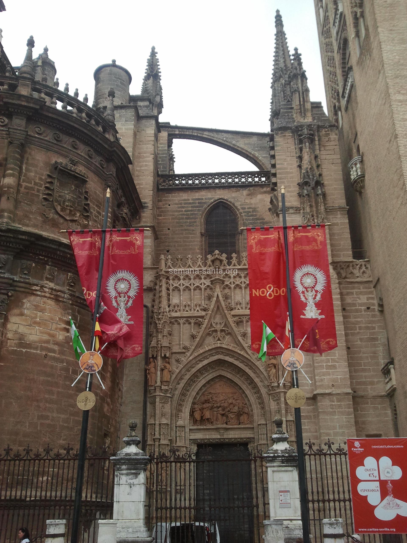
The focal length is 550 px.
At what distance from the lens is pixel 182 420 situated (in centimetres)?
1623

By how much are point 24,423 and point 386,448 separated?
26.0 ft

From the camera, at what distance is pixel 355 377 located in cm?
1622

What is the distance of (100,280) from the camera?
11.5 m

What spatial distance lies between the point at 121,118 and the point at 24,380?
12208 mm

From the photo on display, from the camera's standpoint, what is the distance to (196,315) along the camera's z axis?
17.2 meters

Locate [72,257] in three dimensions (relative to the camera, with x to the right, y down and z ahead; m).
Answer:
(-3.53, -0.37, 14.84)

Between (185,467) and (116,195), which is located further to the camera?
(116,195)

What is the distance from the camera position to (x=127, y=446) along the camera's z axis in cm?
1059

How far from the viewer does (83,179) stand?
1608 cm

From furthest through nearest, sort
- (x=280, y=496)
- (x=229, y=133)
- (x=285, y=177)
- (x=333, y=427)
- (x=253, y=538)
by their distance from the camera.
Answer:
(x=229, y=133)
(x=285, y=177)
(x=333, y=427)
(x=253, y=538)
(x=280, y=496)

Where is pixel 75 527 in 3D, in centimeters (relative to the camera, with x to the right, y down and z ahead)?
(-209, 420, 905)

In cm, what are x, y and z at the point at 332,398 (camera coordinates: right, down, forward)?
(363, 355, 1552)

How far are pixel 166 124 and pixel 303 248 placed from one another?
1652 centimetres

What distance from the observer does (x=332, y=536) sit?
30.5 feet

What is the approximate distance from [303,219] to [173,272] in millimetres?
4684

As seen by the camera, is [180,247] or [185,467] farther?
[180,247]

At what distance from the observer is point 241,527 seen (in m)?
15.1

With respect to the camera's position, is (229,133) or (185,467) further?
(229,133)

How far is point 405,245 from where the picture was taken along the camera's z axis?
14.3 metres

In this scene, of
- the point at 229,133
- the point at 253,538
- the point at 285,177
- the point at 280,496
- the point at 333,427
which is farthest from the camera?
the point at 229,133

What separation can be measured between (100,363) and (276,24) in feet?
79.4

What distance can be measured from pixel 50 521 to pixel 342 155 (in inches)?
704
